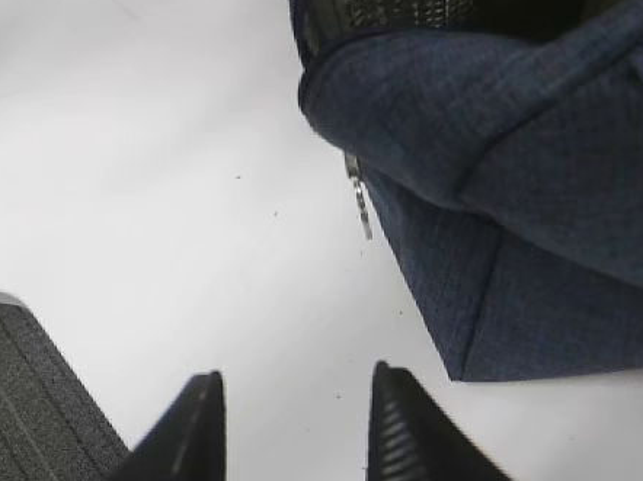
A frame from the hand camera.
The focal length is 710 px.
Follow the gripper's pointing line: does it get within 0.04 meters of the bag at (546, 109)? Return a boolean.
False
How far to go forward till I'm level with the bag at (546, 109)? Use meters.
Approx. 0.04 meters.
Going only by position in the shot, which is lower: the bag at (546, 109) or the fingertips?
The fingertips.
